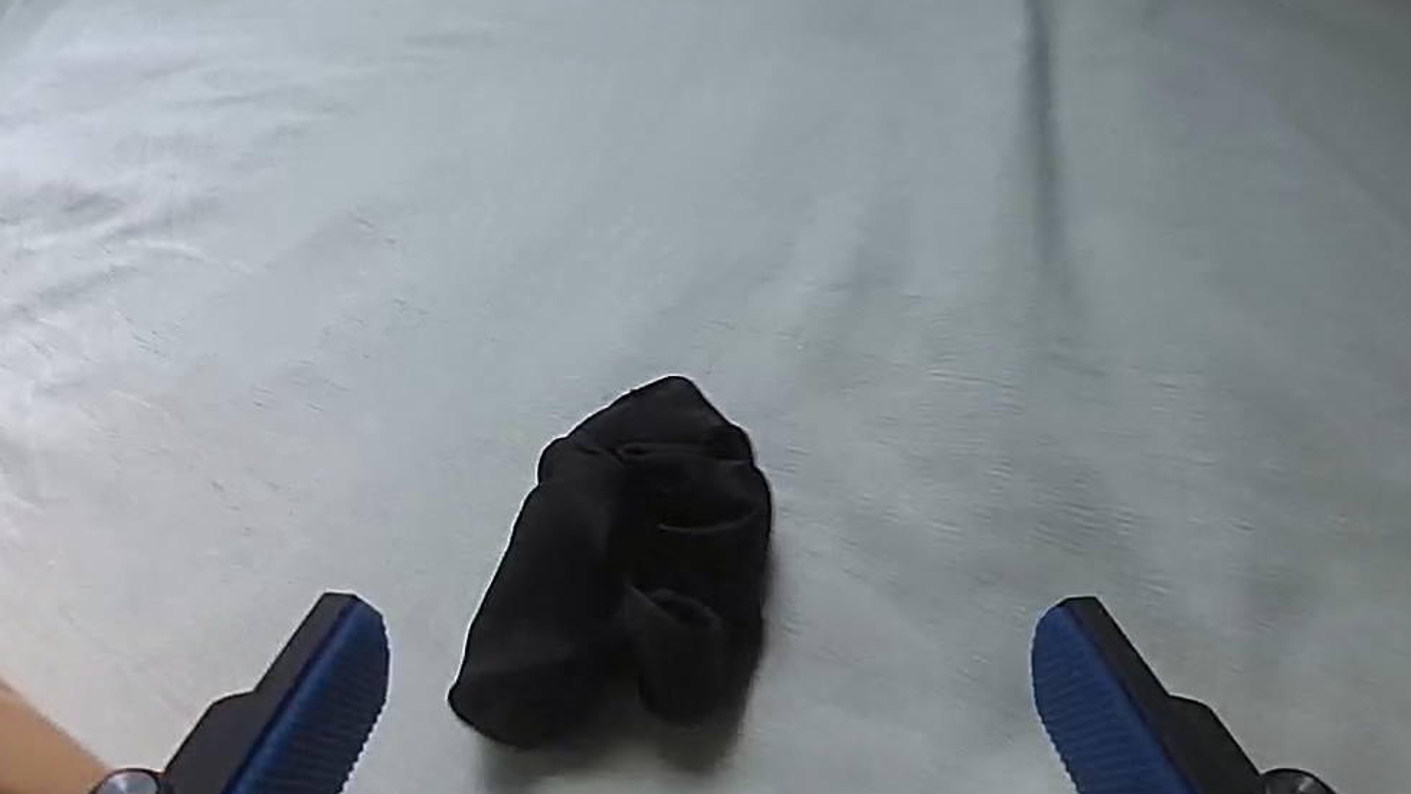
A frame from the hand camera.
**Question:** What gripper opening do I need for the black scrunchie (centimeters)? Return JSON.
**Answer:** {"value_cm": 5.3}

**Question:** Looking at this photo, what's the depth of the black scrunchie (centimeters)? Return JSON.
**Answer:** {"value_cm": 16.4}

